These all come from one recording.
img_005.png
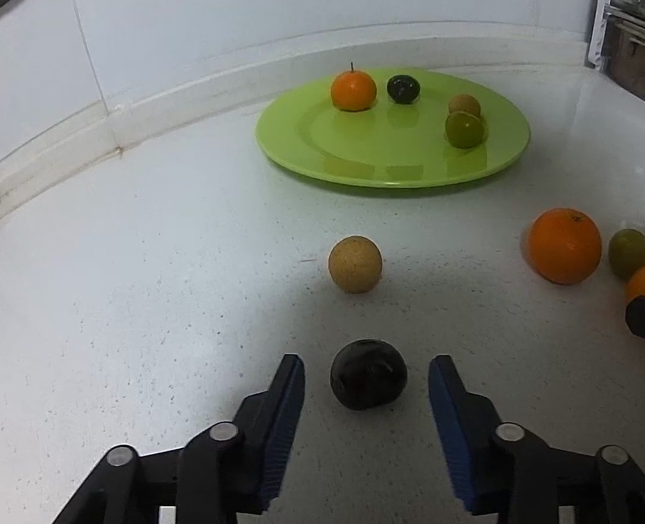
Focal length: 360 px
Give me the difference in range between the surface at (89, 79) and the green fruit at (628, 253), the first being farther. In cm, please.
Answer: 14.8 cm
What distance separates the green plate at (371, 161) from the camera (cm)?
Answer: 23.9 cm
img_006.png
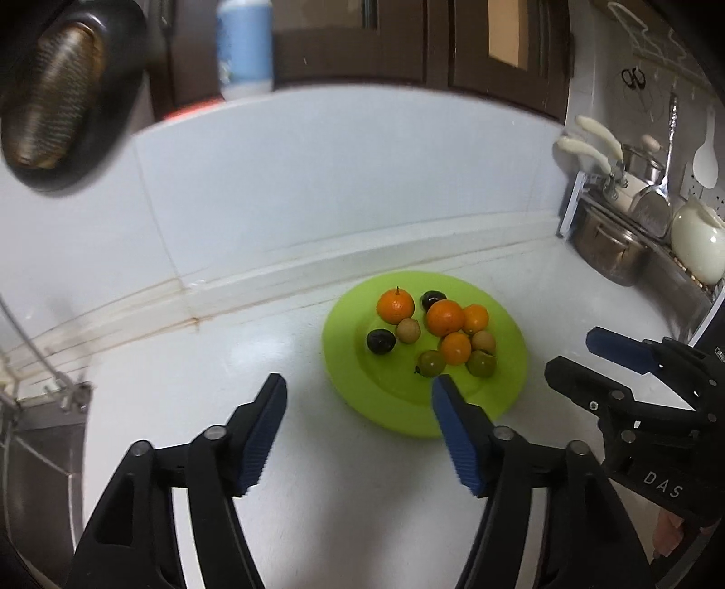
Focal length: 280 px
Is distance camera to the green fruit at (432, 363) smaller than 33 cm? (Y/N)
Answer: Y
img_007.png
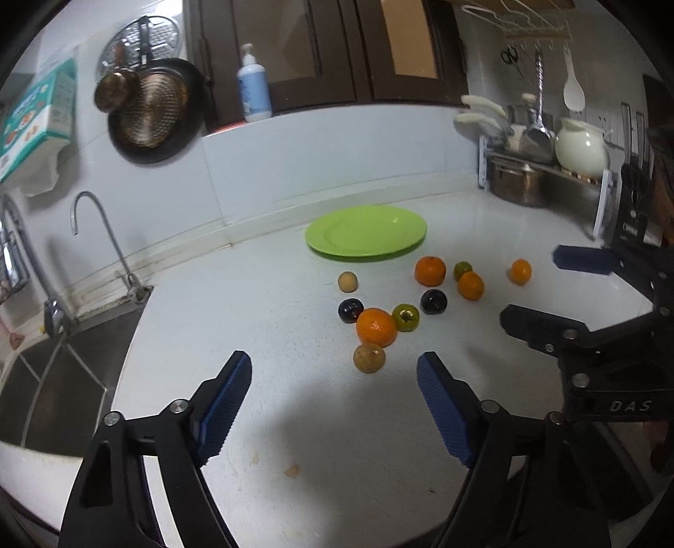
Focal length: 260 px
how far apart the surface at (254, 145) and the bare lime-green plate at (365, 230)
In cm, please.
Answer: 28.5 cm
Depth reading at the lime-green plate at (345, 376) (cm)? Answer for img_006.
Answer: 24.6 cm
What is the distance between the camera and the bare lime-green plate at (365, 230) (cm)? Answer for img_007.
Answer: 46.8 cm
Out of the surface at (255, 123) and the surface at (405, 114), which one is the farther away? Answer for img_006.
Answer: the surface at (405, 114)
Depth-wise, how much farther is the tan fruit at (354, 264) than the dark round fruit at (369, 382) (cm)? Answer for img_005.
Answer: 4.0 cm
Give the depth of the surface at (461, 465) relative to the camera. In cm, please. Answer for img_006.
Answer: 7.6 cm
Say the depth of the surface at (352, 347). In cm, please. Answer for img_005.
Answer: 13.0 cm
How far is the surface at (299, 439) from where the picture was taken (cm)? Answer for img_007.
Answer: 18.0 cm
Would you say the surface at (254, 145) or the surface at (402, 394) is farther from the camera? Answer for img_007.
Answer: the surface at (254, 145)
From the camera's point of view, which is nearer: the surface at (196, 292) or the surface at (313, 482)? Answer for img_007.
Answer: the surface at (313, 482)
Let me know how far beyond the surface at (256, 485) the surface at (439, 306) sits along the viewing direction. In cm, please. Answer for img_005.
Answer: 9.5 cm
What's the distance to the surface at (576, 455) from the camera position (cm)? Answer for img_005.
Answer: 6.0 cm
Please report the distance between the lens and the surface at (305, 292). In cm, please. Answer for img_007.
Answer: 34.5 cm
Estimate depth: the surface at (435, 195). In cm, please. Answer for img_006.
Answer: 35.3 cm
